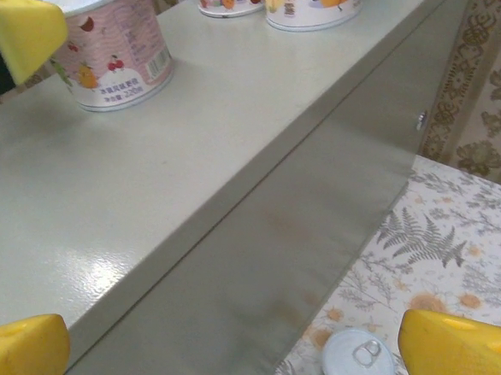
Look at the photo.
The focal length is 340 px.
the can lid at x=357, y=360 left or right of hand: right
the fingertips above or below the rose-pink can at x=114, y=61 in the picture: below
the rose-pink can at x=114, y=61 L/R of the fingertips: left
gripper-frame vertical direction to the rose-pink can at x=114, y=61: up
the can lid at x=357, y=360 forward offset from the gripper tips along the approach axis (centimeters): 18
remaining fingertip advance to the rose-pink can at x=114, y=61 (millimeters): 149
